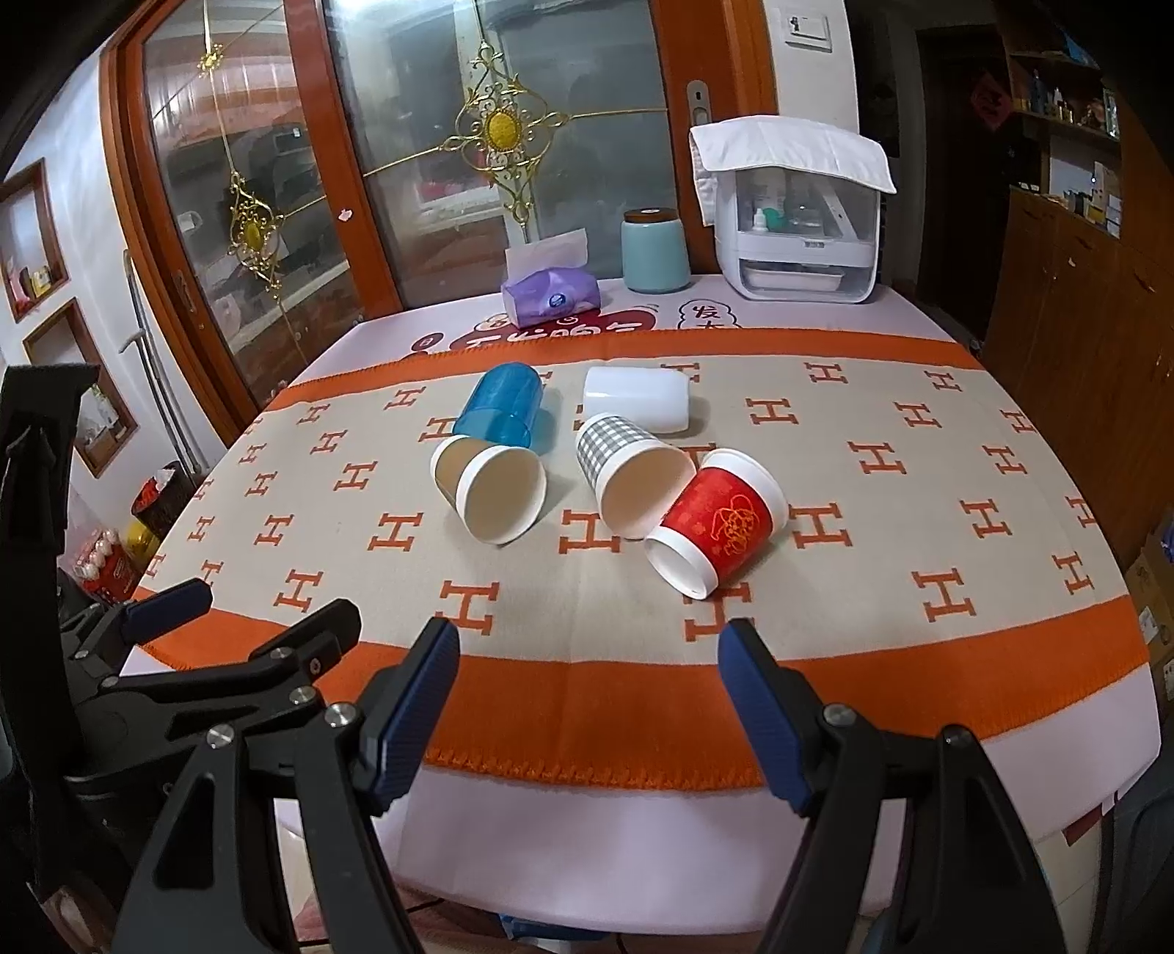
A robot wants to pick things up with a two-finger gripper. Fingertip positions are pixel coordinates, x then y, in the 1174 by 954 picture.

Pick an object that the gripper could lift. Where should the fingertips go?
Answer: [[664, 504], [768, 558]]

